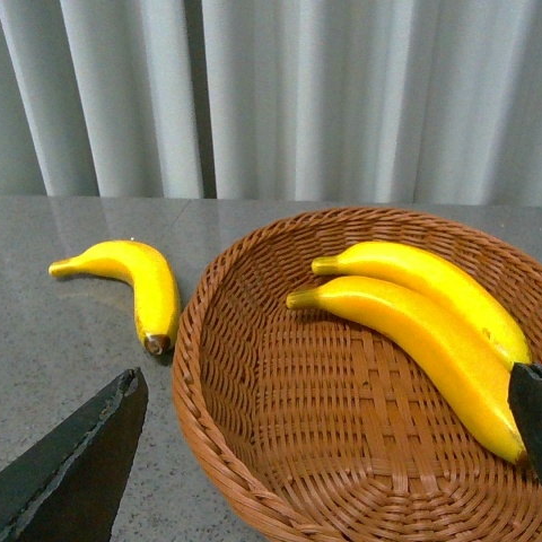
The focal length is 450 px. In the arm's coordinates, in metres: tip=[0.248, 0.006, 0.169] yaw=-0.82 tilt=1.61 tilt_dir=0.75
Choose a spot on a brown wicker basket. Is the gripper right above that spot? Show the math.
Brown wicker basket: at (318, 429)
Going straight down, the gripper lands: below the picture
Gap right in the picture ≈ 0.013 m
Gap up in the picture ≈ 0.121 m
Picture right, in the arm's axes = (cos(yaw), sin(yaw)) = (cos(-0.82), sin(-0.82)) = (0.682, -0.731)
Picture up, in the arm's axes = (-sin(yaw), cos(yaw)) = (0.731, 0.682)
Move = gap right × picture right + gap up × picture up = 0.013 × (0.682, -0.731) + 0.121 × (0.731, 0.682) = (0.097, 0.073) m
New position = tip + move = (0.248, 0.006) + (0.097, 0.073) = (0.345, 0.079) m
Distance to move = √(0.097² + 0.073²) = 0.121 m
Lined up (within 0.02 m)? 0.121 ≥ 0.02, so no
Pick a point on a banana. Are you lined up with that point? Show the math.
Banana: at (131, 262)
Going straight down, the gripper lands: below the picture
Gap right in the picture ≈ -0.144 m
Gap up in the picture ≈ 0.288 m
Picture right, in the arm's axes = (cos(yaw), sin(yaw)) = (cos(-0.82), sin(-0.82)) = (0.682, -0.731)
Picture up, in the arm's axes = (-sin(yaw), cos(yaw)) = (0.731, 0.682)
Move = gap right × picture right + gap up × picture up = -0.144 × (0.682, -0.731) + 0.288 × (0.731, 0.682) = (0.112, 0.302) m
New position = tip + move = (0.248, 0.006) + (0.112, 0.302) = (0.360, 0.308) m
Distance to move = √(0.112² + 0.302²) = 0.322 m
Lined up (within 0.02 m)? 0.322 ≥ 0.02, so no
